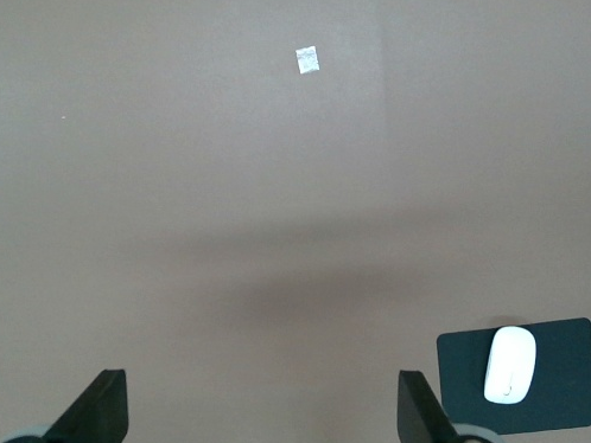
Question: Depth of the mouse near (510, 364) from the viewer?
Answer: In this image, the depth of the mouse near (510, 364) is roughly 63.0 cm.

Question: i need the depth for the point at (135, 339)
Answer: Relative to the camera, the point at (135, 339) sits at a depth of 65.0 cm.

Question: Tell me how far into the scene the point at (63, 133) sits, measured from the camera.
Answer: From the viewpoint of this photo, the point at (63, 133) is 59.2 cm away.

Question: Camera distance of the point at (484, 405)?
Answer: Measured from the camera, the point at (484, 405) is 66.0 cm away.

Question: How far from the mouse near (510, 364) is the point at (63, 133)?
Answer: The real-world distance between the point at (63, 133) and the mouse near (510, 364) is approximately 67.3 cm.

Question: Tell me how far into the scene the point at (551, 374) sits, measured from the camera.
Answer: From the viewpoint of this photo, the point at (551, 374) is 64.7 cm away.

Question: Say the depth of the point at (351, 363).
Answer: Seen from the camera, the point at (351, 363) lies at a depth of 64.9 cm.

